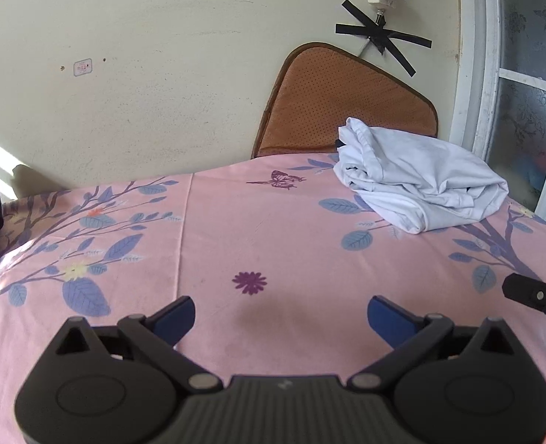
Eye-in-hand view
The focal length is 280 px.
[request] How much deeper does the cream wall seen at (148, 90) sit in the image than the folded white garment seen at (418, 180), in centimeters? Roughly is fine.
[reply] 6
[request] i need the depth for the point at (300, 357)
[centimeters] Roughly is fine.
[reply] 16
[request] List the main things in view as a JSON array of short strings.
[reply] ["floral sheet", "folded white cloth", "brown textured cushion or backrest", "black star-shaped object on the wall", "wall", "window or door frame", "black gripper fingers"]
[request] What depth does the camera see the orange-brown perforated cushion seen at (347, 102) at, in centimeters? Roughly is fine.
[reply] 45
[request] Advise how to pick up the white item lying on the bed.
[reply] Pinch a thick fold and lift gently
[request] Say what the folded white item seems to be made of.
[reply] Soft woven or knit fabric
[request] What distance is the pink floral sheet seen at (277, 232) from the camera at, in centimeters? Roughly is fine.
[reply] 28
